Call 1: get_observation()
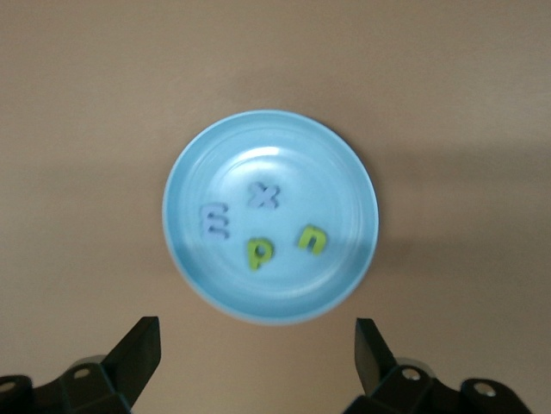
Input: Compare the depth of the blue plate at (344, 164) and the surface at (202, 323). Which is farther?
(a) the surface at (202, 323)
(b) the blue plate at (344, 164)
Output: (a)
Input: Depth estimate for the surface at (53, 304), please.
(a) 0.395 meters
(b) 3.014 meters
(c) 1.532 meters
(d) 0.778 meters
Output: (a)
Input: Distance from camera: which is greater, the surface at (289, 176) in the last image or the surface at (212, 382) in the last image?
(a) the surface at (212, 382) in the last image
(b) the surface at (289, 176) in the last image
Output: (a)
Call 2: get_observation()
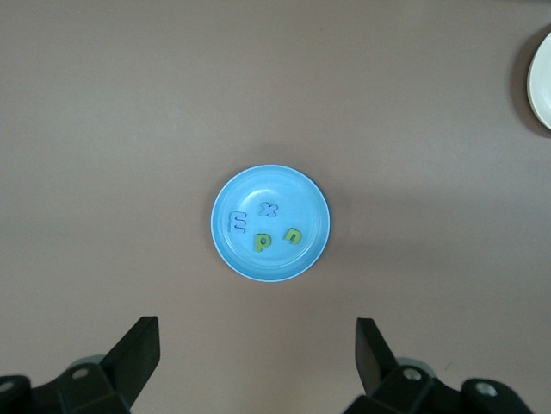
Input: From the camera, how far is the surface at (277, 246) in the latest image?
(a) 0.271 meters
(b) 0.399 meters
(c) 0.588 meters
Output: (c)
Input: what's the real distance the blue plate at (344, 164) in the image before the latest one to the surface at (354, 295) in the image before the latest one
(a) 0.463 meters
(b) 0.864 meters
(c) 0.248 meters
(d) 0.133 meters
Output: (d)
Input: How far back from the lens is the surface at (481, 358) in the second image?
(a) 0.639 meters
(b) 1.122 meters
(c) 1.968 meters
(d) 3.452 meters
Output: (a)
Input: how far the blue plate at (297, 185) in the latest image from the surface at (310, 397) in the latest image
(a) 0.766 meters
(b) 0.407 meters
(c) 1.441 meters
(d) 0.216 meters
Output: (b)
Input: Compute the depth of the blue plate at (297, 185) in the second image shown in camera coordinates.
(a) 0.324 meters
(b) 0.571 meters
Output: (b)
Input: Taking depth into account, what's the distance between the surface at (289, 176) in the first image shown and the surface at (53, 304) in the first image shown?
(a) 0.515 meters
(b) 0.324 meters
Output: (b)
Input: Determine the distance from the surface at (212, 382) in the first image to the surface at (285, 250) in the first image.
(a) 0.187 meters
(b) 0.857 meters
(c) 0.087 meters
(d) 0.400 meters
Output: (a)
